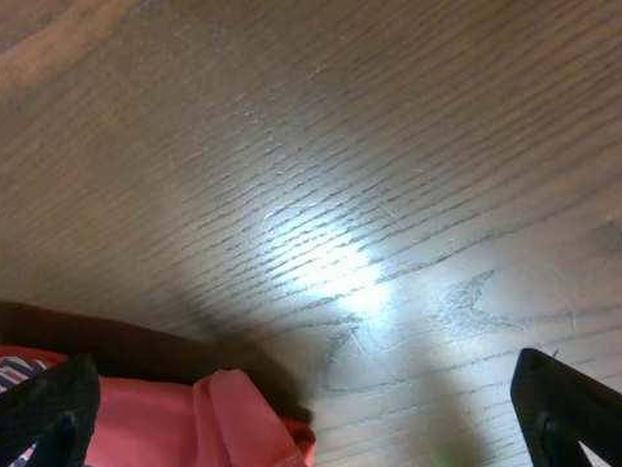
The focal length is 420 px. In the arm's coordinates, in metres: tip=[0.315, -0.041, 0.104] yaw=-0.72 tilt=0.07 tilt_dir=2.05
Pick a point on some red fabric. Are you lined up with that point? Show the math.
Red fabric: pixel (206, 426)
Spot straight below the gripper: (319, 208)
Offset right in the image ~ -0.055 m
Offset up in the image ~ -0.109 m
Image right, in the arm's axes = (cos(yaw), sin(yaw)) = (cos(-0.72), sin(-0.72)) = (0.752, -0.659)
Image up, in the arm's axes = (-sin(yaw), cos(yaw)) = (0.659, 0.752)
Move = offset right * image right + offset up * image up = -0.055 * (0.752, -0.659) + (-0.109) * (0.659, 0.752) = (-0.113, -0.046) m
Target = tip + move = (0.315, -0.041) + (-0.113, -0.046) = (0.202, -0.087) m
Distance to move = sqrt((-0.113)**2 + (-0.046)**2) = 0.122 m
Lined up (within 0.02 m)? 0.122 >= 0.02, so no
